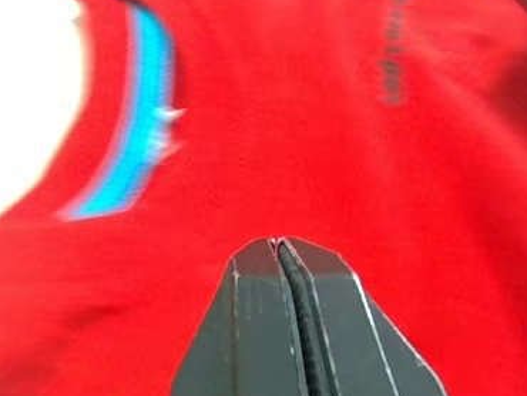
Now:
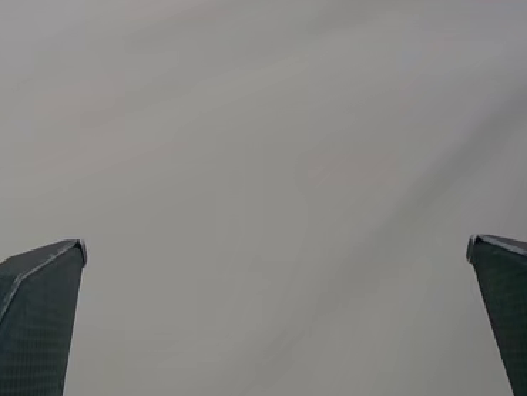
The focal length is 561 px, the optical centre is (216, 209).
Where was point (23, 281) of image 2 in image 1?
on the gripper
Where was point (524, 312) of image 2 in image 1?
on the gripper
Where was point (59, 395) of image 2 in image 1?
on the gripper
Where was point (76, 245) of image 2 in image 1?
on the gripper
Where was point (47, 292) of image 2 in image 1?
on the gripper
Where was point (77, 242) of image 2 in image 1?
on the gripper
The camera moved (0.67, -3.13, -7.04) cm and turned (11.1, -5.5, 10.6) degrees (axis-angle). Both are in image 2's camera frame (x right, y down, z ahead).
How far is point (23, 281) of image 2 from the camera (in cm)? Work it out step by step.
Match in image 1: it moves with the camera, so can't triangulate
Depth ≈ 7.5 cm
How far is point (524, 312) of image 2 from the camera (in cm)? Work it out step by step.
Match in image 1: it moves with the camera, so can't triangulate
Depth ≈ 8.4 cm
